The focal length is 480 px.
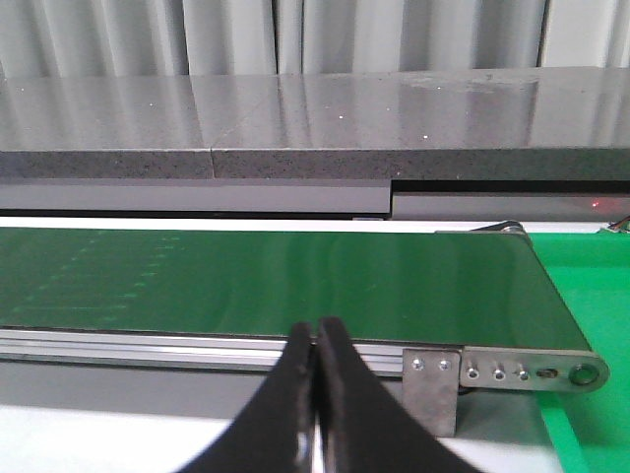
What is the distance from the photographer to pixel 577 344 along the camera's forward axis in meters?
0.283

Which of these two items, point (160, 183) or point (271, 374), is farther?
point (160, 183)

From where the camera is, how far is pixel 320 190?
61.3cm

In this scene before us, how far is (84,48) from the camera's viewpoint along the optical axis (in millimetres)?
1220

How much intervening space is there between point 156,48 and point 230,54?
185 mm

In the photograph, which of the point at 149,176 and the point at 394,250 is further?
the point at 149,176

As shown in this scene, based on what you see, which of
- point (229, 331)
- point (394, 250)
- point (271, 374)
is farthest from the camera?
point (394, 250)

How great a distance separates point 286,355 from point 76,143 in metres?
0.658

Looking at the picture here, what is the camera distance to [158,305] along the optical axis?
340 millimetres

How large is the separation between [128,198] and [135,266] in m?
0.297

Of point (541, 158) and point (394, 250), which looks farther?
point (541, 158)

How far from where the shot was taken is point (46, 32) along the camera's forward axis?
3.970 feet

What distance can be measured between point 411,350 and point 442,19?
1004 millimetres

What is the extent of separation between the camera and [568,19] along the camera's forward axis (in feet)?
3.369

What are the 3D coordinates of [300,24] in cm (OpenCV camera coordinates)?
(-4.3, -47.7, 114.5)

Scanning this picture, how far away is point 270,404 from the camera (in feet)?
0.257

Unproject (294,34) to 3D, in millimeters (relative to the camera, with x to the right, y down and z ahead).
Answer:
(-57, -452, 1146)

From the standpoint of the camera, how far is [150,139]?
655 millimetres

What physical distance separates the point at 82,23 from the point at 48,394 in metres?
1.116

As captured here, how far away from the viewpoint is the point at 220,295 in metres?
0.350

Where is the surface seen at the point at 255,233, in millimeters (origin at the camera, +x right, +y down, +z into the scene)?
(-58, 6, 438)

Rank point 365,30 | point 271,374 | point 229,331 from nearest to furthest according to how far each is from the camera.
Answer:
point 271,374 < point 229,331 < point 365,30

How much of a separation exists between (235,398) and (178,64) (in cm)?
104.2
